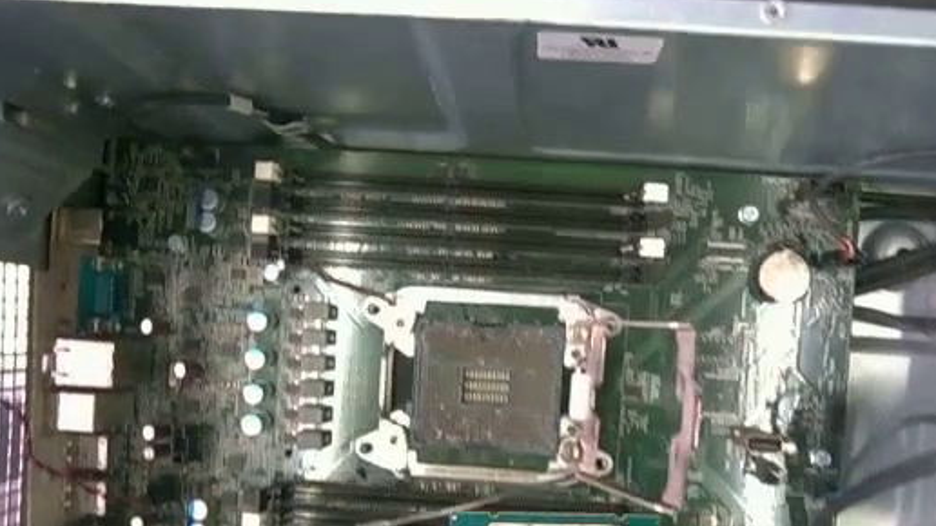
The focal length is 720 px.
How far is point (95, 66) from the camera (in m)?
0.209
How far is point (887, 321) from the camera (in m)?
0.299
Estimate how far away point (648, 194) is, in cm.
26.9
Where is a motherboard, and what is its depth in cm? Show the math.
Location: (321, 354)
Endpoints: (49, 440), (830, 482)
Apparent span = sqrt((830 - 49)^2 + (482 - 440)^2) = 782 px
True span ≈ 30.5 cm
Distance = focal length * true span / apparent span = 720 * 30.5 / 782 = 28.1 cm
